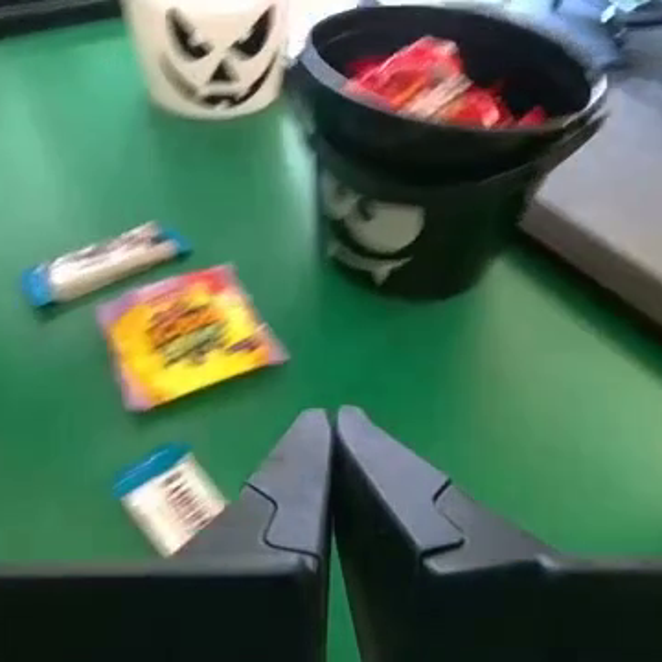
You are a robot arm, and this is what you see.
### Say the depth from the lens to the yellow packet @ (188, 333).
297 millimetres.

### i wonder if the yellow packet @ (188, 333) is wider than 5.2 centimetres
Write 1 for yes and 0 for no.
1

